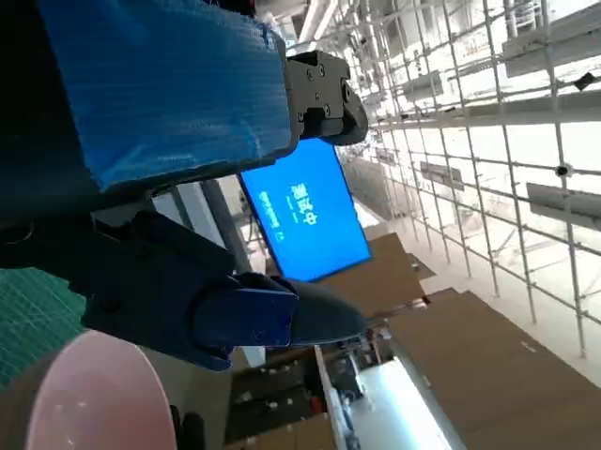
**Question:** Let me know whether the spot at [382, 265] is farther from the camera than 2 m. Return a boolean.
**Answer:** True

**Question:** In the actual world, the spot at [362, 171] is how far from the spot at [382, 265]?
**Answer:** Just about 2.36 m.

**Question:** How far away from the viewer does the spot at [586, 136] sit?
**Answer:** Around 2.57 m.

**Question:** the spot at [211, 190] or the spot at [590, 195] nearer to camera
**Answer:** It looks like the spot at [211, 190] is nearer.

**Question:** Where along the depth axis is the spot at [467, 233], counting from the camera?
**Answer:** Roughly 4.44 m.

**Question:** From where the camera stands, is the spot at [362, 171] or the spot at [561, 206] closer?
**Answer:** The nearer one is the spot at [561, 206].

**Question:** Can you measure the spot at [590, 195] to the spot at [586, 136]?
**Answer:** Around 0.44 m.

